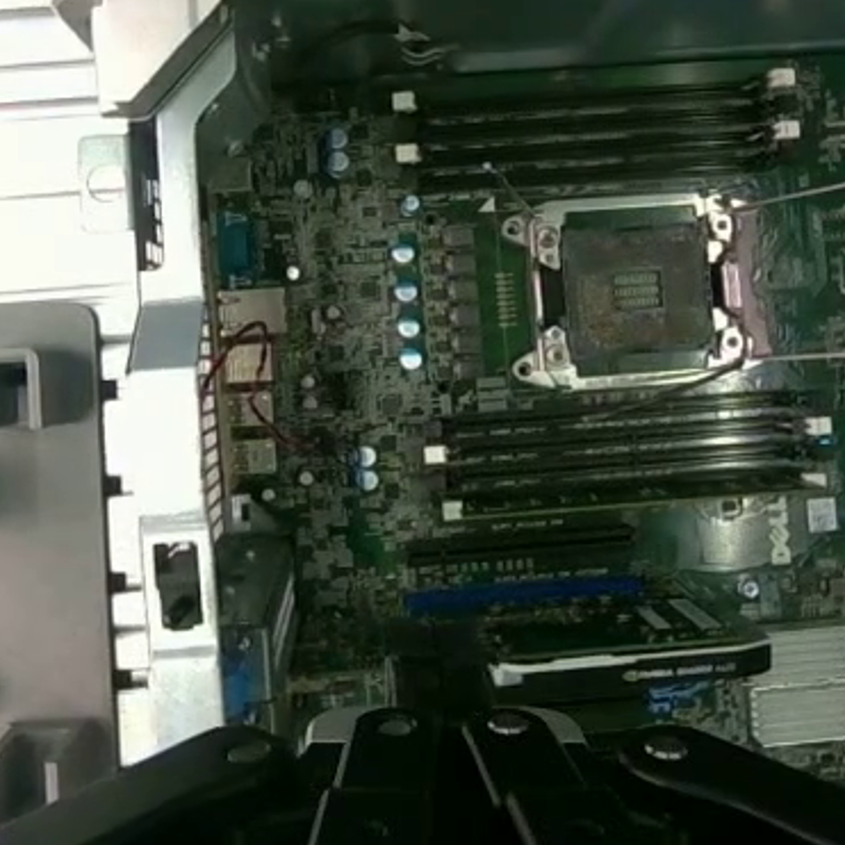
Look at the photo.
Someone facing the camera is told to glance toward the cpu socket. With 12 o'clock straight ahead, should they glance nearer 9 o'clock or 3 o'clock?
9 o'clock
If the image were rotated by four quarter turns, would the cpu socket sit on the right or left?
right
